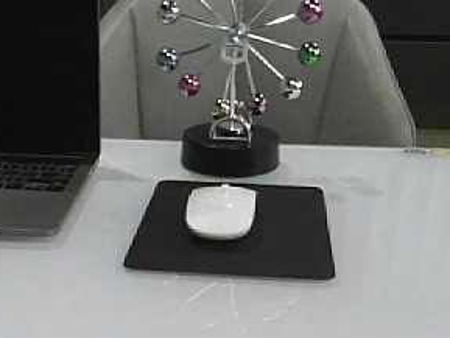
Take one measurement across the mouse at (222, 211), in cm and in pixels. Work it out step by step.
Actual span ≈ 5.7 cm
Opposite edges: (186, 211), (254, 211)
Apparent span = 254 - 186 = 68 px
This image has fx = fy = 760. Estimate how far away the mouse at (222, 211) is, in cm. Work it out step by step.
Distance from the camera = focal length × actual span / apparent span = 760 × 5.7 / 68 = 63.7 cm
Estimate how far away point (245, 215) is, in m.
0.631
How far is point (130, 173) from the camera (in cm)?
78.9
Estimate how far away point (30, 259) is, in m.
0.600
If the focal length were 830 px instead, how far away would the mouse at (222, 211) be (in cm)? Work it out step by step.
Distance from the camera = focal length × actual span / apparent span = 830 × 5.7 / 68 = 69.6 cm
